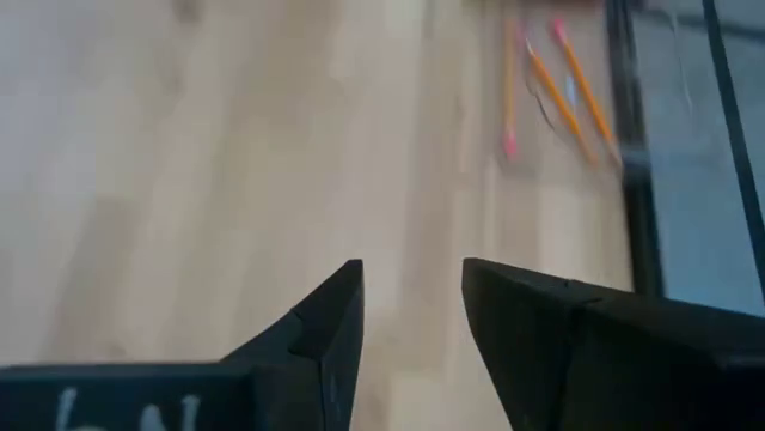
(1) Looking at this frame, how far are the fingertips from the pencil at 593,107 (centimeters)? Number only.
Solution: 43.3
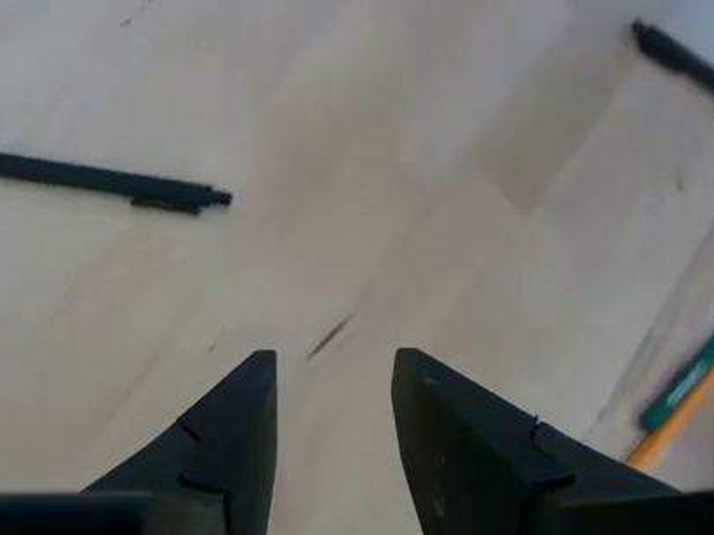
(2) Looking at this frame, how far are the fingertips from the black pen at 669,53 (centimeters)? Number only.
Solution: 35.1
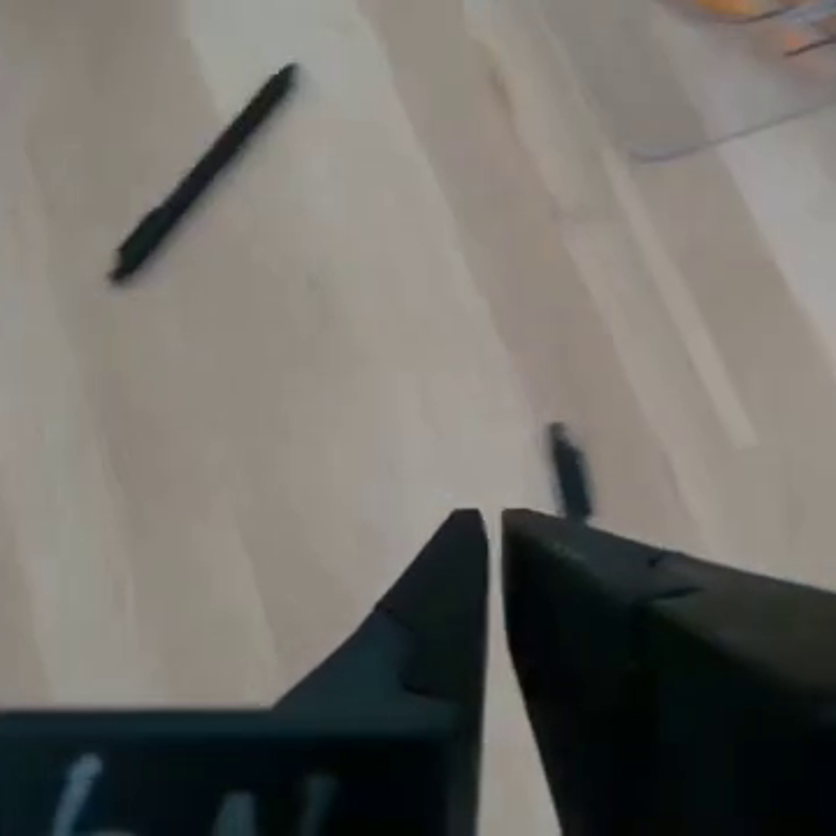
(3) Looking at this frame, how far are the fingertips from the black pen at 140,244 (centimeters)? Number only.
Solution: 30.8
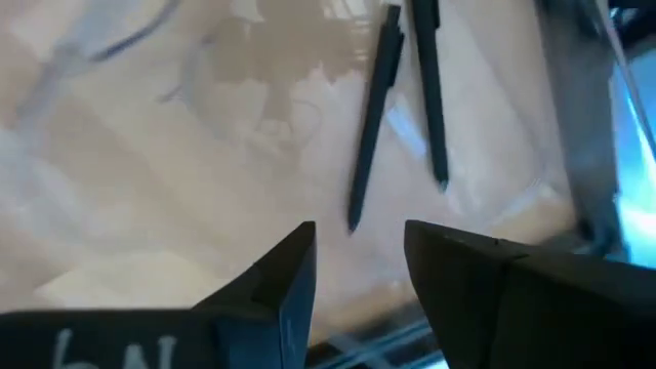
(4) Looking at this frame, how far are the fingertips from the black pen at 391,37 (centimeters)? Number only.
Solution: 11.5
